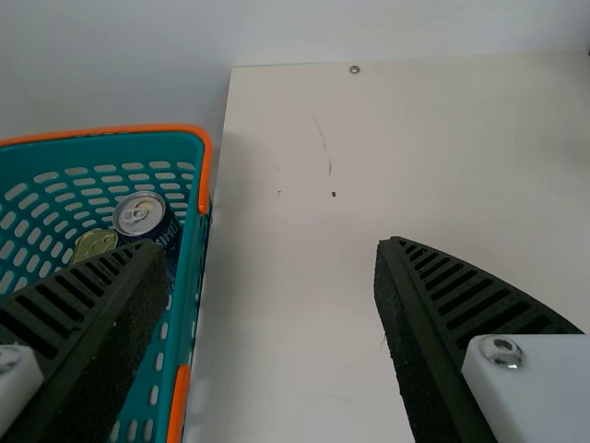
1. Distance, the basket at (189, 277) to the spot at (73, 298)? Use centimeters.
Roughly 19.4 cm.
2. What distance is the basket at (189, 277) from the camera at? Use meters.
About 0.276 m from the camera.
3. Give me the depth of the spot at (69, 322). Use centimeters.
The spot at (69, 322) sits about 8.0 cm away.
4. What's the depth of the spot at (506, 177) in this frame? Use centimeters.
Roughly 38.3 cm.
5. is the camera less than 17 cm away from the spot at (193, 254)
No
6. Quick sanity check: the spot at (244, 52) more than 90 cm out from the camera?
No
